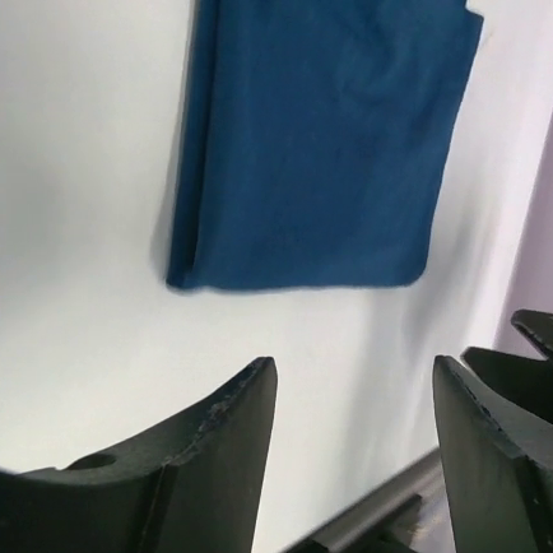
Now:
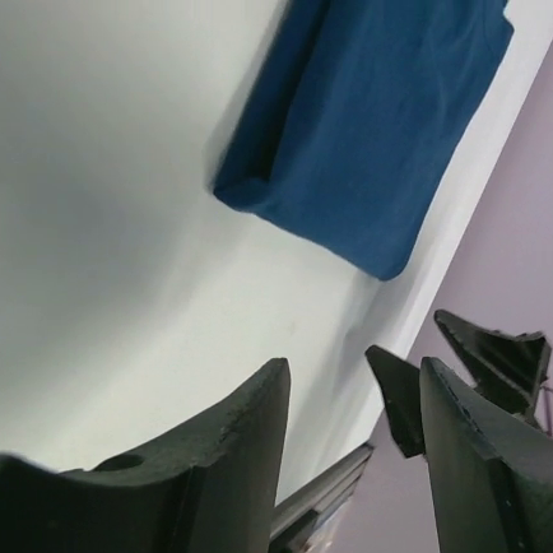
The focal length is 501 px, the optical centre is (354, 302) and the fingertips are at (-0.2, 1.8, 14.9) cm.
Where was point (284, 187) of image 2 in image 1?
[216, 256]
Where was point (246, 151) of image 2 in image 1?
[183, 248]
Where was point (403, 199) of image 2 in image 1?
[383, 221]
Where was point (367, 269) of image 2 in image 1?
[371, 283]
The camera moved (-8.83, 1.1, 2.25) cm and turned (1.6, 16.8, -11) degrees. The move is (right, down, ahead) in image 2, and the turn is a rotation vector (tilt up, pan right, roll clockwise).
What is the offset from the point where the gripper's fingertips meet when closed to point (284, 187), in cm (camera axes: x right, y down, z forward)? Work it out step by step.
Match in image 1: (216, 256)
Lens distortion: small
With the camera's turn undone = (216, 256) rotated by (-1.6, -16.8, 11) degrees = (53, 221)
Disparity in x = 53 - 284 = -231 px
Pixels from centre = 53 - 354 = -301 px
Depth = (focal length * move right - pixels from centre * move ahead) / disparity = (501 * (-8.83) - (-301) * 2.25) / (-231) = (-4423.83 - (-677.25)) / (-231) = -3746.58 / (-231) = 16.2 cm
Right of the camera = (x - centre x) * depth / focal length = (284 - 354) * 16.2 / 501 = -2.3 cm
Down from the camera = (y - centre y) * depth / focal length = (187 - 302) * 16.2 / 501 = -3.7 cm
Offset = (right, down, depth) - fingertips = (-2.3, -3.7, 16.2) - (-0.2, 1.8, 14.9) = (-2.1, -5.5, 1.3) cm
Would the fingertips close on that exact spot? no
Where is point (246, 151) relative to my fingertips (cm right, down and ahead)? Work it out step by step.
Match in image 1: (183, 248)
Lens distortion: small
With the camera's turn undone = (183, 248) rotated by (-1.6, -16.8, 11) degrees = (12, 203)
Disparity in x = 12 - 246 = -234 px
Pixels from centre = 12 - 354 = -342 px
Depth = (focal length * move right - pixels from centre * move ahead) / disparity = (501 * (-8.83) - (-342) * 2.25) / (-234) = (-4423.83 - (-769.5)) / (-234) = -3654.33 / (-234) = 15.6 cm
Right of the camera = (x - centre x) * depth / focal length = (246 - 354) * 15.6 / 501 = -3.4 cm
Down from the camera = (y - centre y) * depth / focal length = (151 - 302) * 15.6 / 501 = -4.7 cm
Offset = (right, down, depth) - fingertips = (-3.4, -4.7, 15.6) - (-0.2, 1.8, 14.9) = (-3.2, -6.5, 0.7) cm
Would the fingertips close on that exact spot? no
